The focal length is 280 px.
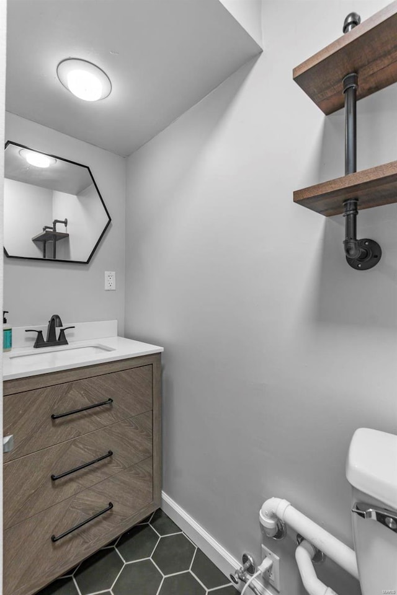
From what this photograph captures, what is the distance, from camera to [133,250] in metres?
1.94

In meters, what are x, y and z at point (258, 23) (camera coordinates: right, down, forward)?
(0.24, -1.09, 1.10)

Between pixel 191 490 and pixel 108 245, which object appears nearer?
pixel 191 490

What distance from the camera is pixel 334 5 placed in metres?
0.89

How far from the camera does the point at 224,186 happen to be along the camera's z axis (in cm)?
127

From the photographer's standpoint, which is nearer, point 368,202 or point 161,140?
point 368,202

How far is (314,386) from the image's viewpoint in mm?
950

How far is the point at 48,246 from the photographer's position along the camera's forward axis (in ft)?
5.51

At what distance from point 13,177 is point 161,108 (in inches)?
36.1

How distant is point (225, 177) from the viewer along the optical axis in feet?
4.16

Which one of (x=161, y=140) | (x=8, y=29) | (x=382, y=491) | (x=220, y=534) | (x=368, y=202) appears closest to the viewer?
(x=382, y=491)

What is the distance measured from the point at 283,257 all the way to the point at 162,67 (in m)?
1.03

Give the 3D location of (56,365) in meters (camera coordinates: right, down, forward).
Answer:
(-0.59, 0.29, 1.15)

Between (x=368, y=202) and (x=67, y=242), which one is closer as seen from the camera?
(x=368, y=202)

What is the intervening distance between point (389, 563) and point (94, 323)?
1.75 metres

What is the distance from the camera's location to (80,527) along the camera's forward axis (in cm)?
122

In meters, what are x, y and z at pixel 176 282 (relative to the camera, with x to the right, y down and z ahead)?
(-0.12, -0.08, 1.55)

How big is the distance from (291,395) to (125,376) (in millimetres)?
798

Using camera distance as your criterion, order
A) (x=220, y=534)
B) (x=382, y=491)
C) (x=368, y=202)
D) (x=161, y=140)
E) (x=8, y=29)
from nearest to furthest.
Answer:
(x=382, y=491)
(x=368, y=202)
(x=8, y=29)
(x=220, y=534)
(x=161, y=140)

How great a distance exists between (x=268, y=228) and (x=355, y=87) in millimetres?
481

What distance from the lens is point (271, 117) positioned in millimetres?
1083

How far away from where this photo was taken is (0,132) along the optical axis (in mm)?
504

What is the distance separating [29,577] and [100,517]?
302mm
